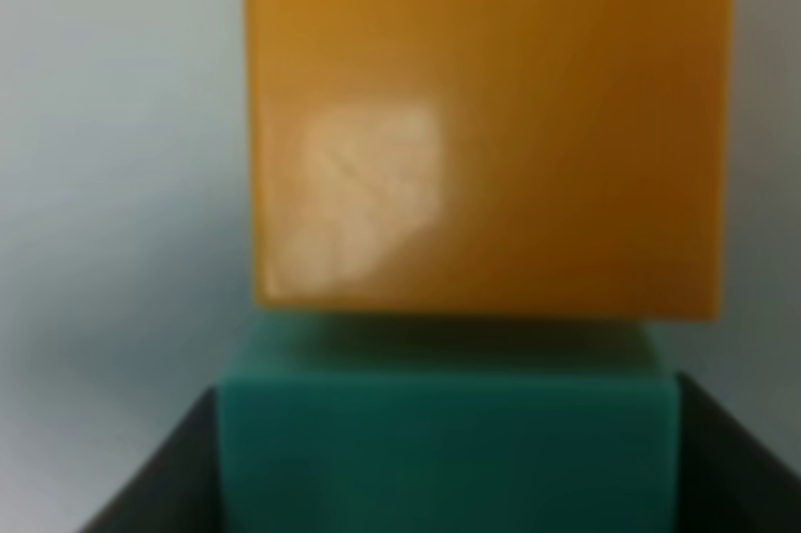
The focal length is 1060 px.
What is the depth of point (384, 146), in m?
0.10
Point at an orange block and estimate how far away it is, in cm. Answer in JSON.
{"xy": [488, 14], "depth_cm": 9.5}
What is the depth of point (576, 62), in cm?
9.5
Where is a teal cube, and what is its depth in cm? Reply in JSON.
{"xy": [402, 452], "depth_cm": 10.3}
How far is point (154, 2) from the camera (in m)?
0.13
